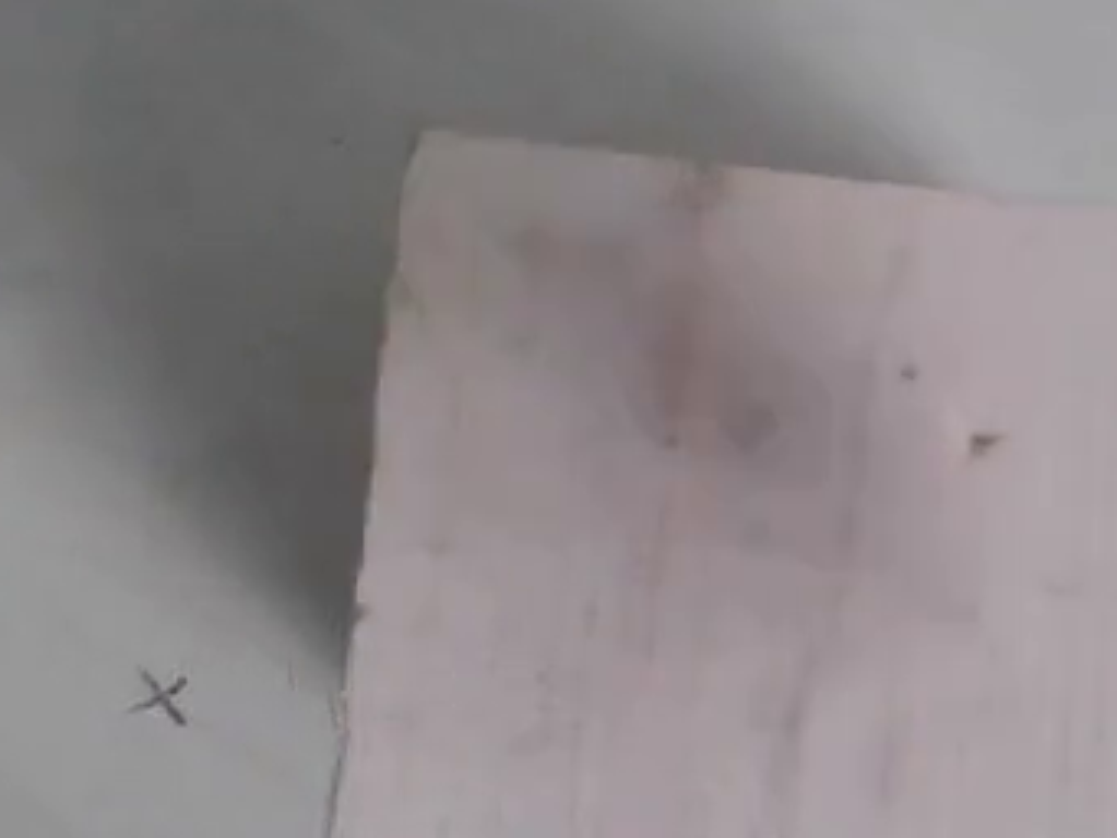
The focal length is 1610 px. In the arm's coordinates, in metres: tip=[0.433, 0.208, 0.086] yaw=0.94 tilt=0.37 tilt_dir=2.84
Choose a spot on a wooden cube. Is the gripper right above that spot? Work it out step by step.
Wooden cube: pixel (787, 558)
Going straight down, the gripper lands at: (550, 686)
Error right in the image ≈ 0.021 m
Error up in the image ≈ 0.012 m
Image right, in the arm's axes = (cos(yaw), sin(yaw)) = (cos(0.94), sin(0.94)) = (0.590, 0.808)
Image up, in the arm's axes = (-sin(yaw), cos(yaw)) = (-0.808, 0.590)
Move = error right · image right + error up · image up = 0.021 · (0.590, 0.808) + 0.012 · (-0.808, 0.590) = (0.003, 0.024) m
Target = tip + move = (0.433, 0.208) + (0.003, 0.024) = (0.436, 0.232) m
Distance to move = √(0.003² + 0.024²) = 0.024 m
Lined up (within 0.02 m)? 0.024 ≥ 0.02, so no
